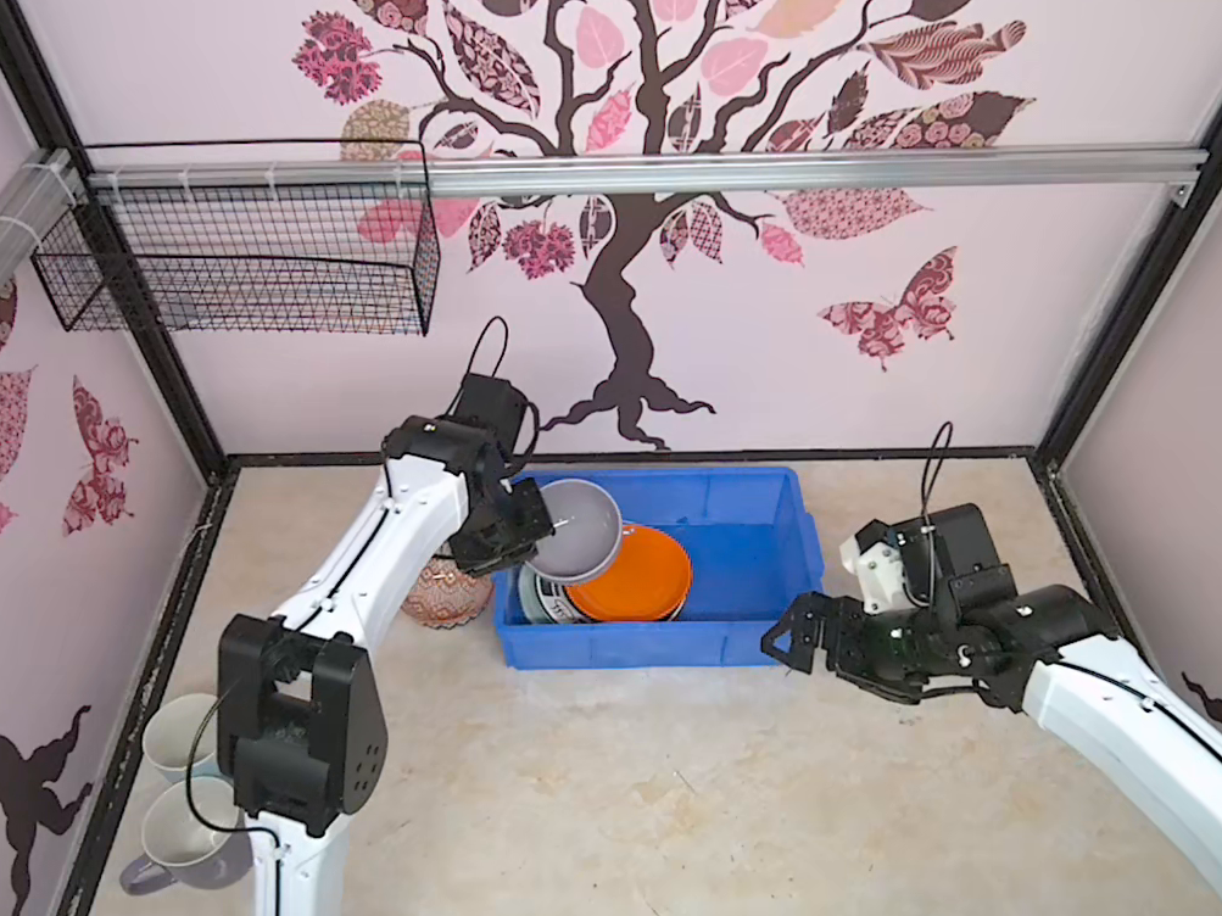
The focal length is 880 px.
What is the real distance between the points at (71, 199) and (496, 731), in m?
0.697
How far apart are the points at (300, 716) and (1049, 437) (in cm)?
109.5
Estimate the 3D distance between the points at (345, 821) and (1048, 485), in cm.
107.7
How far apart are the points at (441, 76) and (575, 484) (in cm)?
42.7
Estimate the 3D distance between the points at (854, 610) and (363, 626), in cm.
40.2
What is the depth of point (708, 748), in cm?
95.8
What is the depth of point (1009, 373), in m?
1.205
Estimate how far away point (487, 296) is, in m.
1.080
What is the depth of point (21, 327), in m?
0.858
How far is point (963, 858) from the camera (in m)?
0.881
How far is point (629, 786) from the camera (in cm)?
93.4
